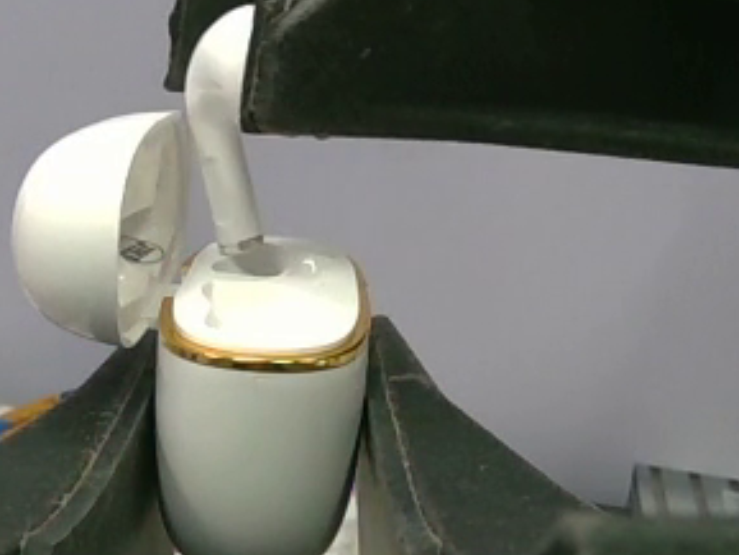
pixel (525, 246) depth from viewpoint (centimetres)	73.8
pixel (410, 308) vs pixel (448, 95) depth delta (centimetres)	64.6
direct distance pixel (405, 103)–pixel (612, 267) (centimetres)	63.4
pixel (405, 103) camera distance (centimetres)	12.1
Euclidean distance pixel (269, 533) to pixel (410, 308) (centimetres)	66.5
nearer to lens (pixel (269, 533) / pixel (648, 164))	pixel (269, 533)
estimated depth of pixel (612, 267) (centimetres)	73.2
